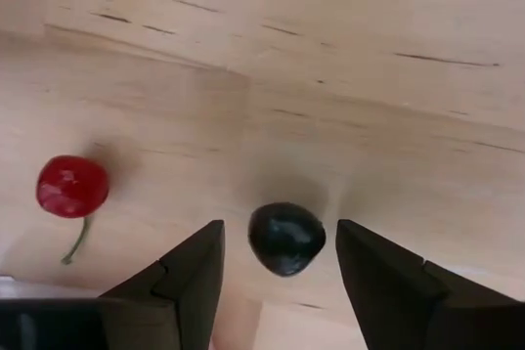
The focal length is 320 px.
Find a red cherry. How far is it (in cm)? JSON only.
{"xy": [72, 186], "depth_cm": 11.2}
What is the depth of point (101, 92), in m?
0.113
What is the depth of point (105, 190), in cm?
12.2
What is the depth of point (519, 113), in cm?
8.8
